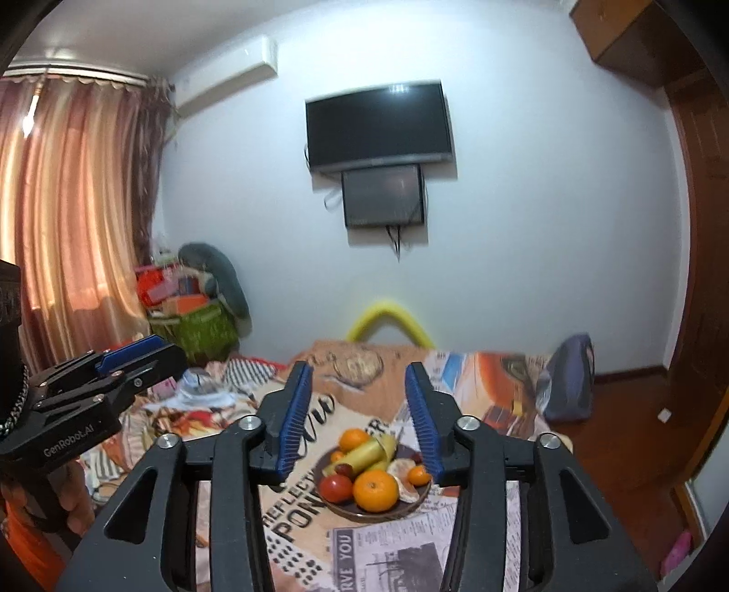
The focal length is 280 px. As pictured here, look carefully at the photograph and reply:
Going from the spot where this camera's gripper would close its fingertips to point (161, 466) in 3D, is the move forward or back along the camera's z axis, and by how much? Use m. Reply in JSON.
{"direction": "back", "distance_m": 0.078}

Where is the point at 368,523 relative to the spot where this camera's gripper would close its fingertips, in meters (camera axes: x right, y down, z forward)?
(0.017, 0.289, 0.189)

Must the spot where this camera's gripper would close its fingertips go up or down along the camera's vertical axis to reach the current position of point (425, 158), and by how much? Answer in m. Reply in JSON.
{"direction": "up", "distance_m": 0.711}

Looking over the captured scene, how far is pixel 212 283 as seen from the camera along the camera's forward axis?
5.118 ft

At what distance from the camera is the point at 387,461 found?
1.392 ft

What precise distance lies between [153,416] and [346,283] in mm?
1150

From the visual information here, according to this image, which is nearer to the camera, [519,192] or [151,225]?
[519,192]

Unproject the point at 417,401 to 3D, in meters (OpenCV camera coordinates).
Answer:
(0.022, 0.036, 0.097)

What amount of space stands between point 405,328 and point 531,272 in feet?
2.422

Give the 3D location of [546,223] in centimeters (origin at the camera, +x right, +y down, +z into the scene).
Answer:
(96.5, -39.7, 114.9)

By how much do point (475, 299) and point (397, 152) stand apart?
833 millimetres

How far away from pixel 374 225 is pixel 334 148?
451 millimetres

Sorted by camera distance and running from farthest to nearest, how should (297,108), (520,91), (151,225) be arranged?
(151,225)
(297,108)
(520,91)

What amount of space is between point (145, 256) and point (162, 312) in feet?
2.044

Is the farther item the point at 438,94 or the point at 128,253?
the point at 128,253

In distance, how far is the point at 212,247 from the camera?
1.576 m

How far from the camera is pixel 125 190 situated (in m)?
1.349

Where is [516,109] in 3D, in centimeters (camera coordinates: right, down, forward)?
(82.8, -99.1, 102.2)

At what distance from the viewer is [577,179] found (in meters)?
1.025

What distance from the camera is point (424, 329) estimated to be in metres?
1.479

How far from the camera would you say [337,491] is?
34.0cm

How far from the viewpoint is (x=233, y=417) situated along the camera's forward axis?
528 millimetres

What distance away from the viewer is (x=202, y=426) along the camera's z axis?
481 mm

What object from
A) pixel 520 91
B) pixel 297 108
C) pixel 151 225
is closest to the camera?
pixel 520 91

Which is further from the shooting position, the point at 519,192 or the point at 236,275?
the point at 236,275

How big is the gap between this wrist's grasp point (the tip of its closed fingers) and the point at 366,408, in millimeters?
516
